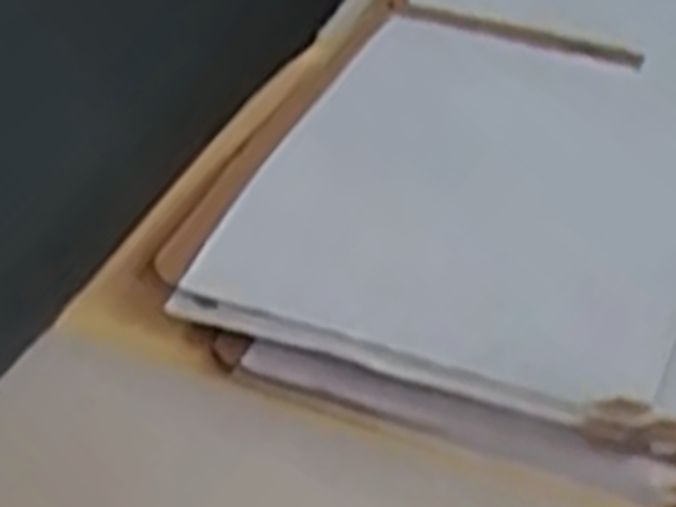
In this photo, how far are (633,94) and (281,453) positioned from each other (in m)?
0.186

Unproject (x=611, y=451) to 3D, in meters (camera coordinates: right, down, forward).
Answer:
(0.071, 0.051, 0.362)

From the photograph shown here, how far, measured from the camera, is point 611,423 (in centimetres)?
35.7

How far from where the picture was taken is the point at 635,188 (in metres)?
0.443

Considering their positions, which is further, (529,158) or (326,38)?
(326,38)

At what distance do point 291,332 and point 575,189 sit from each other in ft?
0.395

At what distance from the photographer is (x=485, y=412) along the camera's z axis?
0.367 meters

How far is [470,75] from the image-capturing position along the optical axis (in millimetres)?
487

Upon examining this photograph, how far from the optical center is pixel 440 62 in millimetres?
490

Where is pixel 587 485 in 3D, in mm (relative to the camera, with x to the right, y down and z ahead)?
(65, 61, 366)

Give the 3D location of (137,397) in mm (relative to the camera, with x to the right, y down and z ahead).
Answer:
(-56, 40, 399)

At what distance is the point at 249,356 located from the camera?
0.384m

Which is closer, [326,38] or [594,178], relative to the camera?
[594,178]

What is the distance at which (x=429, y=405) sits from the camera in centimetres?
37.0

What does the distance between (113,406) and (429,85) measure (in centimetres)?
16.4

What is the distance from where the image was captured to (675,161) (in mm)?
448

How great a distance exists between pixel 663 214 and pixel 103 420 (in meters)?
0.178

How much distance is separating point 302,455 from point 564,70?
177mm

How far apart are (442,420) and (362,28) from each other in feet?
0.607

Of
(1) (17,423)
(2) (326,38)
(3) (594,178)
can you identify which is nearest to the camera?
(1) (17,423)

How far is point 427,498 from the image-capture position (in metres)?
0.366

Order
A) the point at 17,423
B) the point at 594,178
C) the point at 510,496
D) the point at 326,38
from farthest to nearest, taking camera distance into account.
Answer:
the point at 326,38, the point at 594,178, the point at 17,423, the point at 510,496
